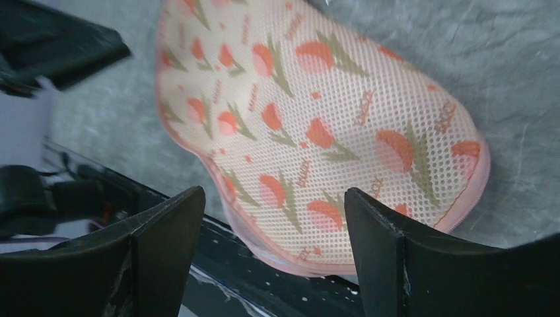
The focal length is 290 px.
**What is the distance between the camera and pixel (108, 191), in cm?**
Looks like 44.0 cm.

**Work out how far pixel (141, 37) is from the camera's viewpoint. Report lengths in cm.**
Maybe 39.7 cm.

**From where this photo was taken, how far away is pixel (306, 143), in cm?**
About 21.0 cm from the camera.

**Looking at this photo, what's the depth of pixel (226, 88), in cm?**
I'd say 25.8 cm.

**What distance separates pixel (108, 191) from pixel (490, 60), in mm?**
The distance is about 493 mm.

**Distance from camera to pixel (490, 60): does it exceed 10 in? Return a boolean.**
False

